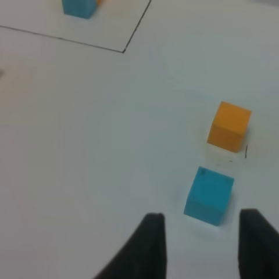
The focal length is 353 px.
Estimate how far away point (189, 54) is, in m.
0.55
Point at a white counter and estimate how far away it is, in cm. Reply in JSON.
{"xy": [87, 146], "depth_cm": 42.2}
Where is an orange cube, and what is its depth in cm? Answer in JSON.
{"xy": [229, 126], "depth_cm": 41.8}
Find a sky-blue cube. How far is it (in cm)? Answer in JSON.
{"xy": [210, 195], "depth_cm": 36.0}
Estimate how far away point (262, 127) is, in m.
0.48
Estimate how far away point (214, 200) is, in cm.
35.8
